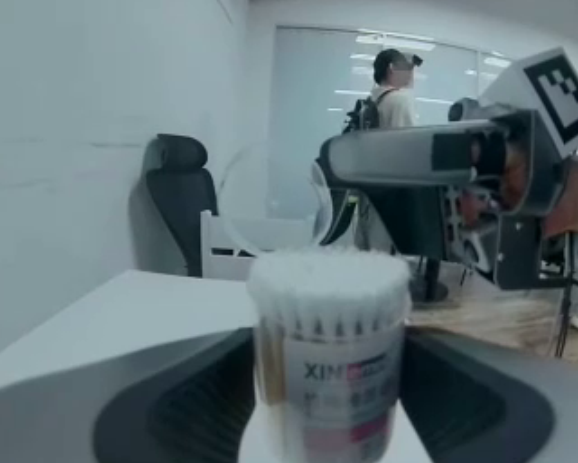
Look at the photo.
> Need depth of point <120, 181> from the camera.
[a] 0.94 meters [b] 0.62 meters
[a] 0.94 meters
> How far from the camera would you say point <300, 38> is?
[a] 4.30 meters [b] 8.44 meters [c] 2.19 meters [d] 1.11 meters
[c] 2.19 meters
> Estimate depth: point <380, 35>.
[a] 0.28 meters [b] 0.54 meters [c] 2.10 meters [d] 1.07 meters
[c] 2.10 meters
> I need the actual distance from point <167, 94> to point <172, 160>, not the on-screen one.
[a] 0.20 meters [b] 0.33 meters
[b] 0.33 meters
> What's the depth of point <224, 163> in this frame?
[a] 3.87 meters [b] 2.09 meters
[b] 2.09 meters
> I want the one farther from the camera, point <167, 94> or point <251, 40>.
[a] point <251, 40> [b] point <167, 94>
[a] point <251, 40>
